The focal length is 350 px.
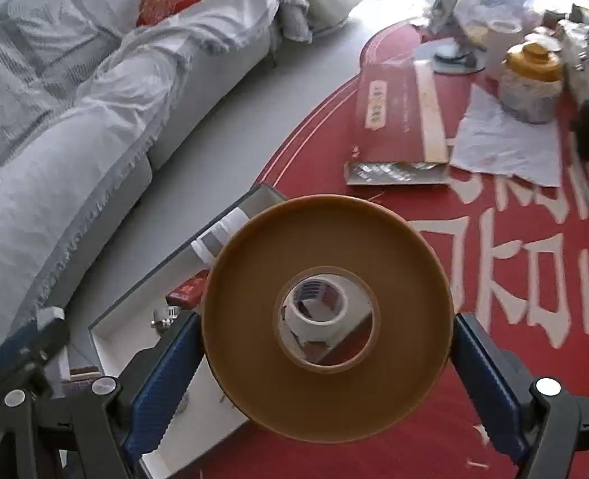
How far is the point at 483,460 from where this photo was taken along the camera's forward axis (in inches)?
8.17

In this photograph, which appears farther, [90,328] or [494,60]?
[494,60]

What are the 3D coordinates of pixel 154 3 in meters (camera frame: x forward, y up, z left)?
(1.155, 0.993, 0.631)

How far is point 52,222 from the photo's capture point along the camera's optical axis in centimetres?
70.6

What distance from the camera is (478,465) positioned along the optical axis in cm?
20.7

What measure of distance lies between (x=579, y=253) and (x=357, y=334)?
0.835ft

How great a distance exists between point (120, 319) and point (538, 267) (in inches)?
18.23

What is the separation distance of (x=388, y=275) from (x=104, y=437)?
8.9 cm

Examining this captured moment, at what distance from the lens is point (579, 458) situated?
172mm

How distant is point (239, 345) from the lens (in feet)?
0.351

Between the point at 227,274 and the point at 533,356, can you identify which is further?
the point at 533,356

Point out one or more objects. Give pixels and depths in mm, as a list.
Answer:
- big brown tape roll [328,262]: 105 mm
- long flat package [395,128]: 420 mm
- round red rug [519,285]: 283 mm
- white tape roll [316,308]: 321 mm

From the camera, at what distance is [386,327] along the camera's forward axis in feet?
0.336

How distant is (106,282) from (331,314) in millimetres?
971

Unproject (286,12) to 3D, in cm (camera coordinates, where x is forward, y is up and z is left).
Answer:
(130.0, 99.9, 5.7)

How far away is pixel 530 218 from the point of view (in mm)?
318

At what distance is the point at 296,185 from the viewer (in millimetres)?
435
